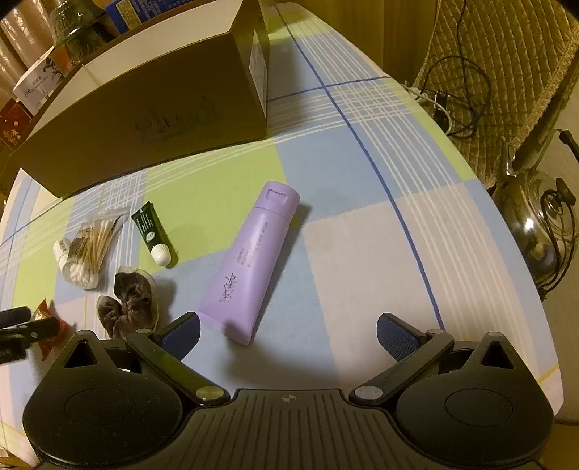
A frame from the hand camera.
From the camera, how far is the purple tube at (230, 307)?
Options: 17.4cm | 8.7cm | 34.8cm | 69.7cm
17.4cm
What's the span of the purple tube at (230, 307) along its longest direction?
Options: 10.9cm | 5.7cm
10.9cm
